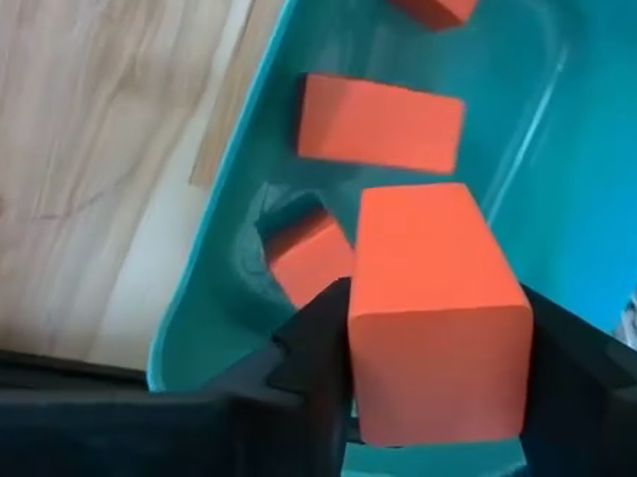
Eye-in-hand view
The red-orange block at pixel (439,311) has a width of 3 cm.
